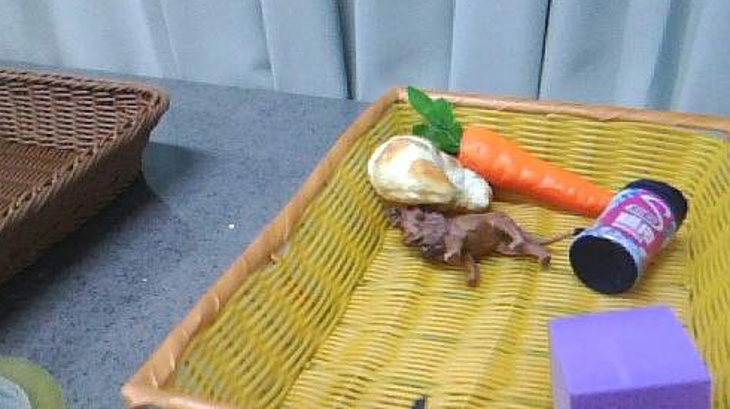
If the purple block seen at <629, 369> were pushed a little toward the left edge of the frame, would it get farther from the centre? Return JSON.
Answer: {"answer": "no"}
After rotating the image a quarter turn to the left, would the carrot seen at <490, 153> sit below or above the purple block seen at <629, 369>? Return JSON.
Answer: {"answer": "below"}
